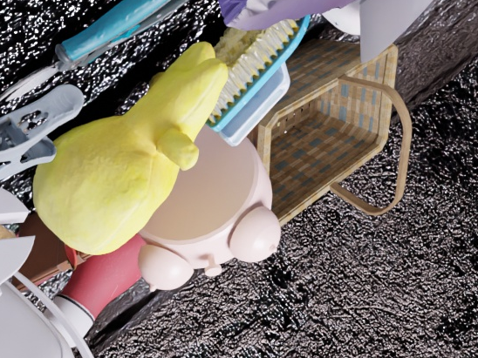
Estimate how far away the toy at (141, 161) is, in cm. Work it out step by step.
Edges: (36, 212), (228, 68)
True size across the line of sight ≈ 18.9 cm
Apparent size = √((228 − 36)² + (212 − 68)²) = 240 px
Focal length ≈ 800 px
Distance from the camera = focal length × true size / apparent size = 800 × 18.9 / 240 = 63.0 cm
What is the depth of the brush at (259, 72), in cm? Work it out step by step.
Edges: (272, 25), (234, 146)
True size across the line of sight ≈ 11.1 cm
Apparent size = √((272 − 234)² + (146 − 25)²) = 127 px
Distance from the camera = focal length × true size / apparent size = 800 × 11.1 / 127 = 69.9 cm
